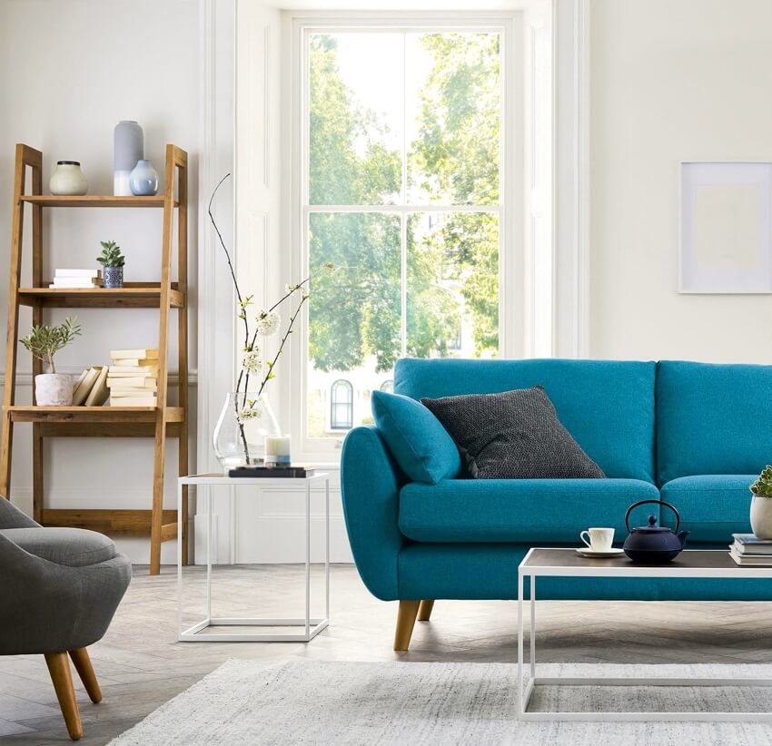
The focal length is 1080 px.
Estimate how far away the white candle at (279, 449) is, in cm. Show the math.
Edges: (277, 435), (277, 465)
Actual span: about 9.7 cm
Span in the image = 465 - 435 = 30 px
Depth = focal length * actual span / span in the image = 1080 * 9.7 / 30 = 349.2 cm
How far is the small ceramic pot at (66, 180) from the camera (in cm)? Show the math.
Edges: (49, 187), (87, 187)
Actual span: about 18.8 cm
Span in the image = 87 - 49 = 38 px
Depth = focal length * actual span / span in the image = 1080 * 18.8 / 38 = 534.3 cm
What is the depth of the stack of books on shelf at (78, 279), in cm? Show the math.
Edges: (53, 278), (101, 279)
Actual span: about 23.1 cm
Span in the image = sqrt((101 - 53)^2 + (279 - 278)^2) = 48 px
Depth = focal length * actual span / span in the image = 1080 * 23.1 / 48 = 519.8 cm
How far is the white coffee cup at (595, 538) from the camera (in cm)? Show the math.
Edges: (580, 537), (614, 537)
Actual span: about 8.0 cm
Span in the image = 614 - 580 = 34 px
Depth = focal length * actual span / span in the image = 1080 * 8.0 / 34 = 254.1 cm
